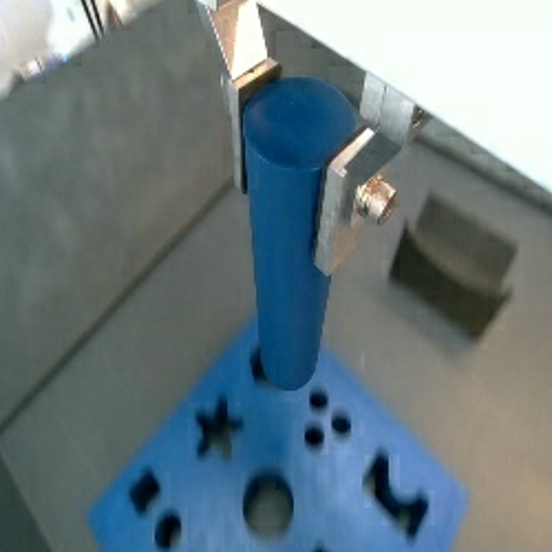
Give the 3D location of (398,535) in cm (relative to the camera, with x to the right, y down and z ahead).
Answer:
(9.9, 15.8, 27.7)

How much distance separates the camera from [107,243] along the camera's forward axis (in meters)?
0.425

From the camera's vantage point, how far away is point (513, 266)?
1.527 ft

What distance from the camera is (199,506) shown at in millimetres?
286

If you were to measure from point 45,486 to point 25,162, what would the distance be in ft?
0.853

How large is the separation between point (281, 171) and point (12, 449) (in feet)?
1.325

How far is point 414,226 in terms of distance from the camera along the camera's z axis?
0.498m

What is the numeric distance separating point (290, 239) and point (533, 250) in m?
0.492

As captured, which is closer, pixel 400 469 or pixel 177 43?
pixel 400 469

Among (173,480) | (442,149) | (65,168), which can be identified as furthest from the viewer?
(442,149)

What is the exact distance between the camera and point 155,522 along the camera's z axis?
11.04 inches

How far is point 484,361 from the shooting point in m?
0.402

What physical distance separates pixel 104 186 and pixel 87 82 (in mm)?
95

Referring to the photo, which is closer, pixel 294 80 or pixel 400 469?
pixel 294 80

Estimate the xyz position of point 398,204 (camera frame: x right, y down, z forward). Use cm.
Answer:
(18.3, -8.0, 51.9)

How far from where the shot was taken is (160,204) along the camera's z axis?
1.524 ft

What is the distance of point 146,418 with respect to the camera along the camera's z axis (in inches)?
14.59

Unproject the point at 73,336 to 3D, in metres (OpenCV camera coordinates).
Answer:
(-0.240, 0.054, 0.403)

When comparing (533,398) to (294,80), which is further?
(533,398)

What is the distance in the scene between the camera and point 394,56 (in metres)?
0.075

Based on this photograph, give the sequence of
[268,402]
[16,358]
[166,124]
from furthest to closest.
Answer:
1. [166,124]
2. [16,358]
3. [268,402]

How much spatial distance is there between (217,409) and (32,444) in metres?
0.207

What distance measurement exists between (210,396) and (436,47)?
0.996ft
